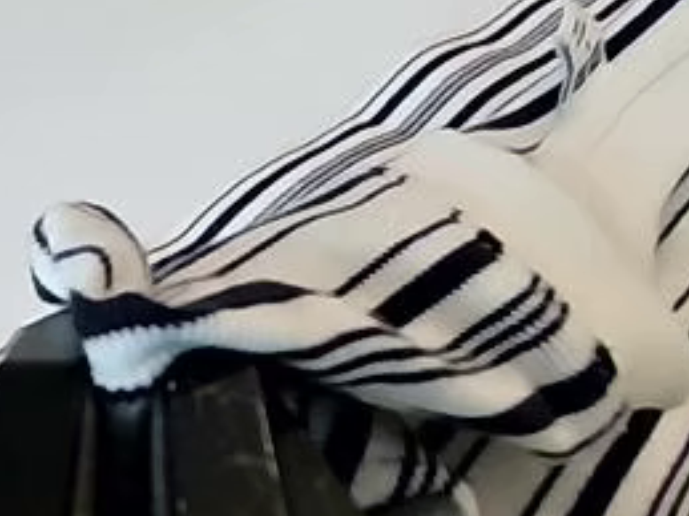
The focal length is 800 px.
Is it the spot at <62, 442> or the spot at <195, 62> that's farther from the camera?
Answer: the spot at <195, 62>
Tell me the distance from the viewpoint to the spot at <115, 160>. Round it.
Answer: 22cm
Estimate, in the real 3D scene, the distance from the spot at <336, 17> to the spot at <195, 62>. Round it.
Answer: 5cm
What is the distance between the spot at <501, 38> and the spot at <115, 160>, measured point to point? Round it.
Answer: 12cm
